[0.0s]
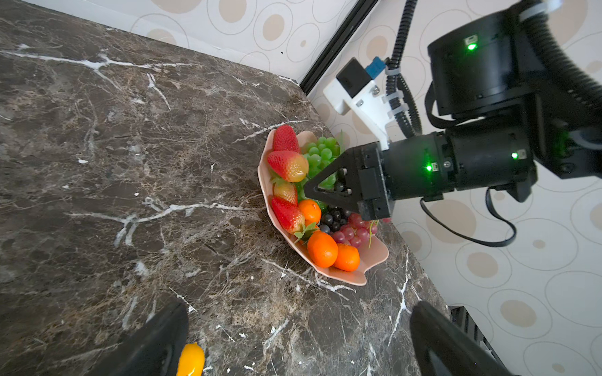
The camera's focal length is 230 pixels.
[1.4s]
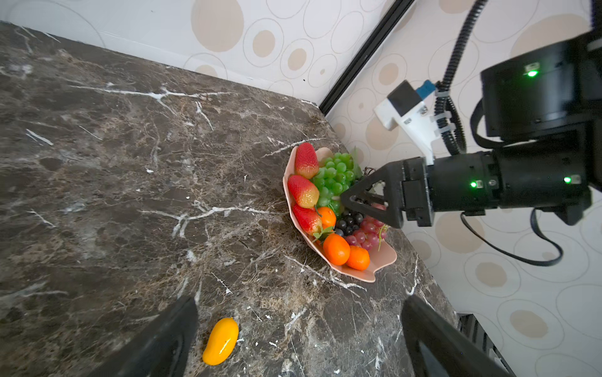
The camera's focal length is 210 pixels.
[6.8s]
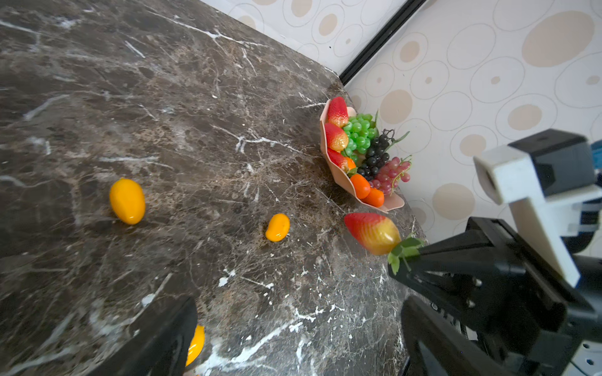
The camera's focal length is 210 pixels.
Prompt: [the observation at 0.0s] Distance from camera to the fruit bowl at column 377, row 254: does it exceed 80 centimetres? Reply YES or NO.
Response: NO.

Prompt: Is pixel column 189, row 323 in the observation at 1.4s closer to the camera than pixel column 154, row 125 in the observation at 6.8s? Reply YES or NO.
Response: YES.

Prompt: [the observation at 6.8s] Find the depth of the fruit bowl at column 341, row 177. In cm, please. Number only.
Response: 36.1

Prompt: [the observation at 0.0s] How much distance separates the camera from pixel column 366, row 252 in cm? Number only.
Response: 36.2

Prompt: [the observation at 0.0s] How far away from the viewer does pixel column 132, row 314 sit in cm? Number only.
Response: 19.5

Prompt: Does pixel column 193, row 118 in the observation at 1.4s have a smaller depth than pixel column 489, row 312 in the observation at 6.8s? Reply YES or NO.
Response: NO.

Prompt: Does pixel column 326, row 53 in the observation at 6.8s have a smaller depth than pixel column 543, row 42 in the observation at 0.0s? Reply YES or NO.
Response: NO.

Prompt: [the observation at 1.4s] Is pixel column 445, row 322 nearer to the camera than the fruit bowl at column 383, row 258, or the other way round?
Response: pixel column 445, row 322

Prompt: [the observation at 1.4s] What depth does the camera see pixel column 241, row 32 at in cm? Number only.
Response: 45.7

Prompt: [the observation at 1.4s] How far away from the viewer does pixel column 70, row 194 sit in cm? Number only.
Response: 21.9

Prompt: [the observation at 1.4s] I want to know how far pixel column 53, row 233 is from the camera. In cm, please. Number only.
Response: 19.6

